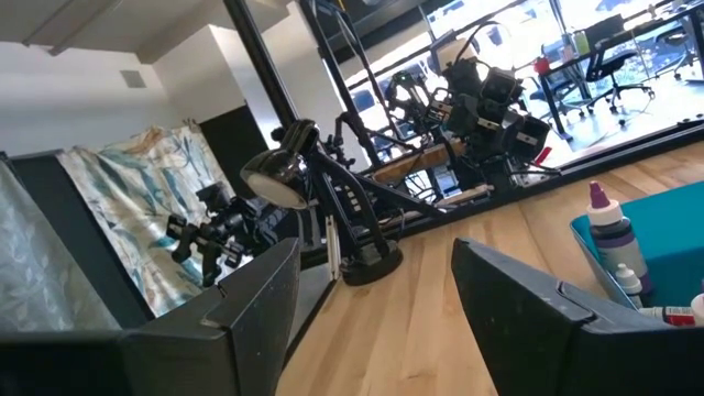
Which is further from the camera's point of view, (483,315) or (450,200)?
(450,200)

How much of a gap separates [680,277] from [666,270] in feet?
0.060

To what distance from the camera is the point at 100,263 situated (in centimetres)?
227.7

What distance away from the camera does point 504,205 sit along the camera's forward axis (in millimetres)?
733

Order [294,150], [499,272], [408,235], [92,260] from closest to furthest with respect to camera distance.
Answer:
[499,272] → [294,150] → [408,235] → [92,260]

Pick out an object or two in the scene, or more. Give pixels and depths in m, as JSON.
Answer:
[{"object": "desk lamp", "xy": [279, 183], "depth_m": 0.619}]

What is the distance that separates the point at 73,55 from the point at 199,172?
1543mm

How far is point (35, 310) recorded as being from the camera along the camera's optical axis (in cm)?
180.8

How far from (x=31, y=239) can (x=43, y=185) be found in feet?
1.481

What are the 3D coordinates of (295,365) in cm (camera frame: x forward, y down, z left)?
(50.4, 23.7, 7.8)

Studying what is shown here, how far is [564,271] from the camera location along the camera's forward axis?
1.435ft

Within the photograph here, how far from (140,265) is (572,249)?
2.728 m

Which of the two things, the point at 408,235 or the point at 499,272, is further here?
the point at 408,235

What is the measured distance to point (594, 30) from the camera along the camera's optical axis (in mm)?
3631

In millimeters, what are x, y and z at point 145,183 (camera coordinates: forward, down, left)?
(2807, -110, 1608)

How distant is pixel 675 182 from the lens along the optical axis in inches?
20.59

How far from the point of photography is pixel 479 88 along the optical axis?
23.92 inches

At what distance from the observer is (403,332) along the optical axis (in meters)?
0.465
